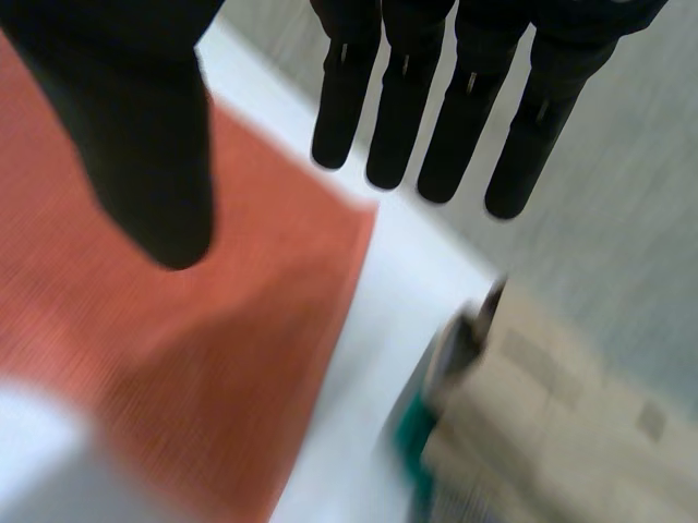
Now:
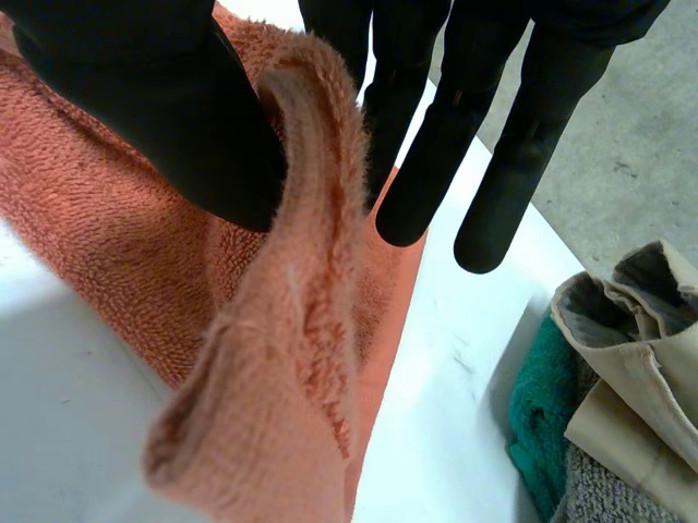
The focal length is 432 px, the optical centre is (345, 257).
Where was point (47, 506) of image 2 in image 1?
out of view
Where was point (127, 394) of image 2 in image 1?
[47, 502]
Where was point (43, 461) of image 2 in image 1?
out of view
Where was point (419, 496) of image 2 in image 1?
out of view
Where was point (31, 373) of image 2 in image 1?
out of view
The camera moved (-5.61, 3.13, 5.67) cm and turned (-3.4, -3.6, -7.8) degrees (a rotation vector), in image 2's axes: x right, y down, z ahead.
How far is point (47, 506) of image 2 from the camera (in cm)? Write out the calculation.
In image 1: out of view, so can't triangulate
Estimated depth: about 11.4 cm
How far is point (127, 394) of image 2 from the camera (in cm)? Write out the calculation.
In image 1: (47, 502)
Lens distortion: small
With the camera's turn undone = (47, 502) rotated by (3.4, 3.6, 7.8) degrees = (67, 423)
Disparity in x = 67 - 127 = -60 px
Pixels from centre = 67 - 345 = -278 px
Depth = (focal length * move right - pixels from centre * move ahead) / disparity = (432 * (-5.61) - (-278) * 5.67) / (-60) = (-2423.52 - (-1576.26)) / (-60) = -847.26 / (-60) = 14.1 cm
